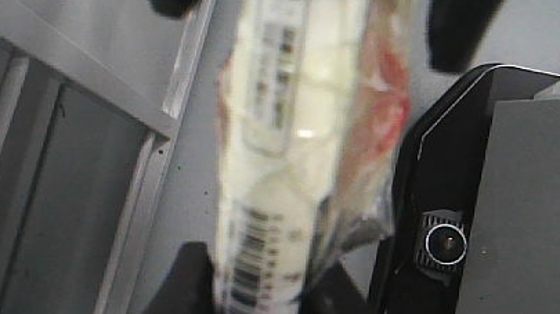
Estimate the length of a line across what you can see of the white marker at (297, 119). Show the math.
Real span ≈ 1.6 cm
Edges: (223, 107), (345, 128)
Span in the image = √((345 - 223)² + (128 - 107)²) = 124 px
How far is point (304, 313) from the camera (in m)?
0.10
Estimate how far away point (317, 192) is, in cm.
9.1
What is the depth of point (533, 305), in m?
0.65
